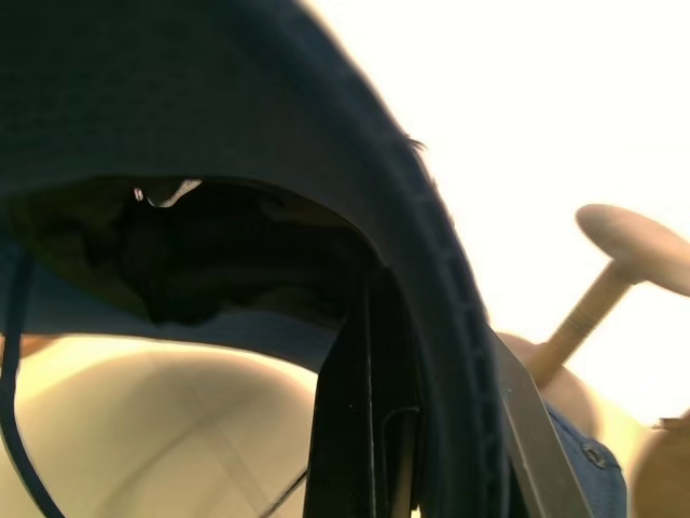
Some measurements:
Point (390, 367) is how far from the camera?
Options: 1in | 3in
3in
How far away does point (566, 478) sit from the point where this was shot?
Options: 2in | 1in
2in
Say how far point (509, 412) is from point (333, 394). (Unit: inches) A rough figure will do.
1in
